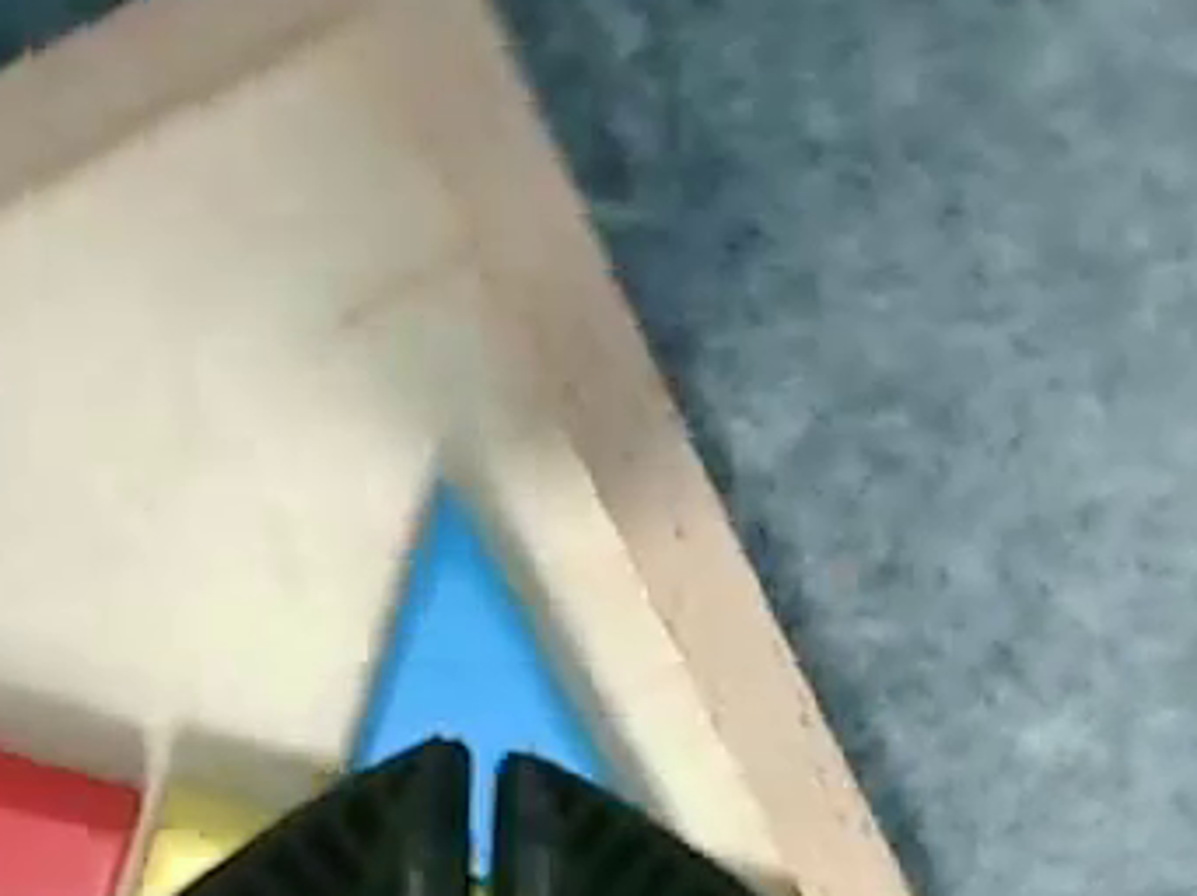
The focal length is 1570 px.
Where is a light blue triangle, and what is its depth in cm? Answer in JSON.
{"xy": [470, 677], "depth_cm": 15.0}
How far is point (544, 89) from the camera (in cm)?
14.1
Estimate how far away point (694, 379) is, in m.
0.149
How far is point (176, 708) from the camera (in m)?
0.149
